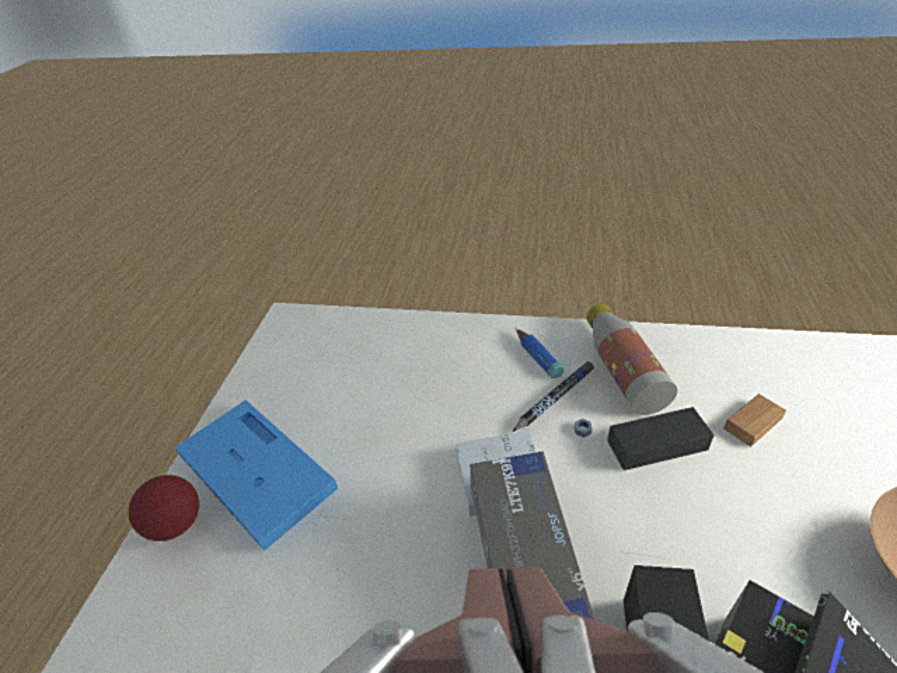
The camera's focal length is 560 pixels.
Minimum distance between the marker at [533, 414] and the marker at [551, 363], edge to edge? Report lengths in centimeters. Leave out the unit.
0.9
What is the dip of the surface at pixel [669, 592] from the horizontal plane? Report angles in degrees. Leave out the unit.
0
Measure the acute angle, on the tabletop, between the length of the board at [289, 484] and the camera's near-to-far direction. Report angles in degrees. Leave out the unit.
43
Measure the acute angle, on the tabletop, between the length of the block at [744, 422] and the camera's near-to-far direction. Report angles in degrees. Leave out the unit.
57
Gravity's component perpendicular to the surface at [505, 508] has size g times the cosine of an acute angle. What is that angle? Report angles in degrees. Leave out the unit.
9
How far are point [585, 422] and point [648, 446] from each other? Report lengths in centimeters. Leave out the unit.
6.8
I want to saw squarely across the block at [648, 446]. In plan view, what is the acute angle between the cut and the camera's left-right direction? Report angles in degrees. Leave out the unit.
81
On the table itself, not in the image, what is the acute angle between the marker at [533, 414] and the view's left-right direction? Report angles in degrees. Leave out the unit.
43
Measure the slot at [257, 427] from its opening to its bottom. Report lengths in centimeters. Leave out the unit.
0.9
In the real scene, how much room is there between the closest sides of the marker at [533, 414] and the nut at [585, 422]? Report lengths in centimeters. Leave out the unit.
3.2
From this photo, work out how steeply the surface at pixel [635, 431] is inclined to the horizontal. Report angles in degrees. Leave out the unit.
0
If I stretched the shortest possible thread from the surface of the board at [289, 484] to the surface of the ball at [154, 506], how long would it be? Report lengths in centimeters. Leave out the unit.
1.3
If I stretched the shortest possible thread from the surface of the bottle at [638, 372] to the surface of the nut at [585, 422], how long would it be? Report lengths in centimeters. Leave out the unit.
4.3
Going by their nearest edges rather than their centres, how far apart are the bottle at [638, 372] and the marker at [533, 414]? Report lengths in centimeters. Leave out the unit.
1.1
